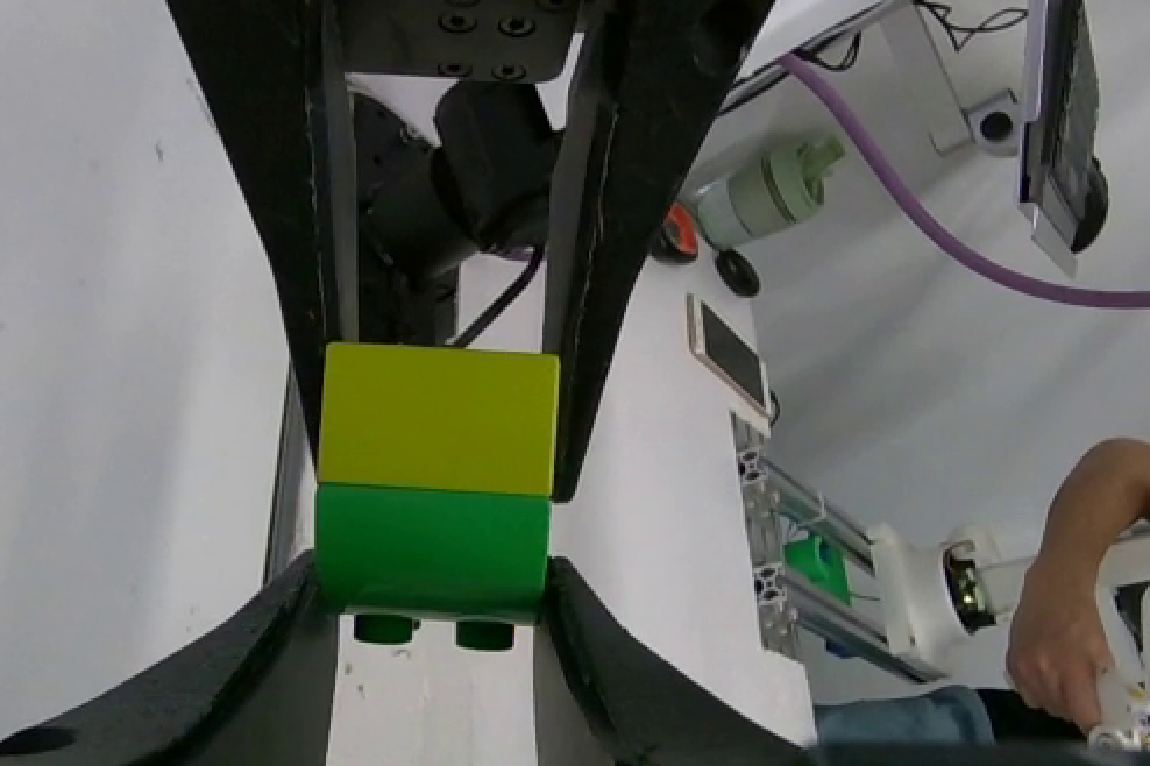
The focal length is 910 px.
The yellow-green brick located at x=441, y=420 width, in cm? 1.8 cm
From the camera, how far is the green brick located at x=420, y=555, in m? 0.125 m
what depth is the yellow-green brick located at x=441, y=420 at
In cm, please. 12.2 cm
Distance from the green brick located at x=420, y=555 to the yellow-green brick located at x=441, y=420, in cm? 1.9 cm
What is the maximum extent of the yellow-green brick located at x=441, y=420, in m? 0.031 m
